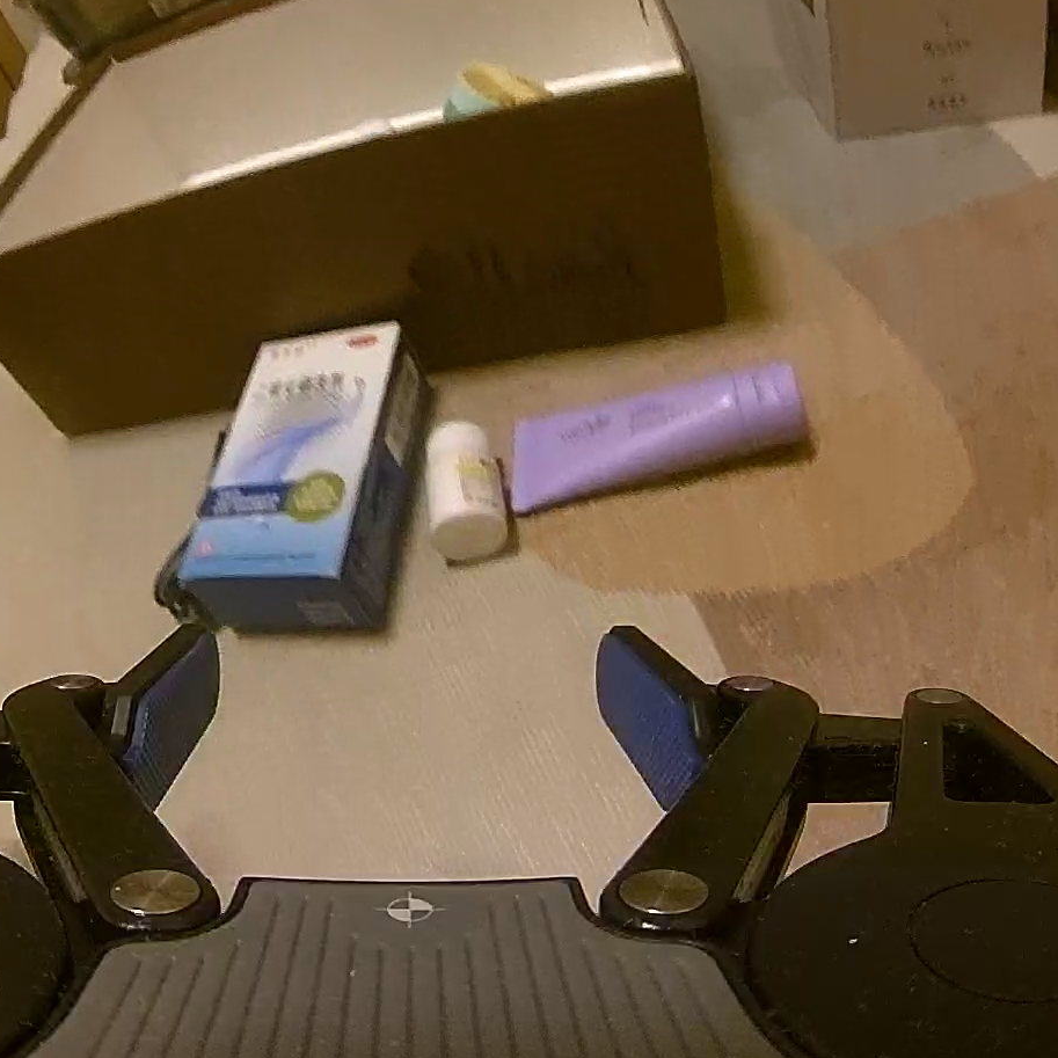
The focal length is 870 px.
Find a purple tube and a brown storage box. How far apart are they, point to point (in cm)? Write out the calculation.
Purple tube: at (735, 414), depth ≈ 28.4 cm
Brown storage box: at (265, 174), depth ≈ 30.7 cm
Offset in the image plane ≈ 18.7 cm
Depth offset = 30.7 - 28.4 = 2.3 cm
Total distance = √(offset in the image plane² + depth offset²) = √(18.7² + 2.3²) = 18.8 cm
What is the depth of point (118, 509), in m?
0.396
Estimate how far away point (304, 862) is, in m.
0.255
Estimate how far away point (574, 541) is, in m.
0.303
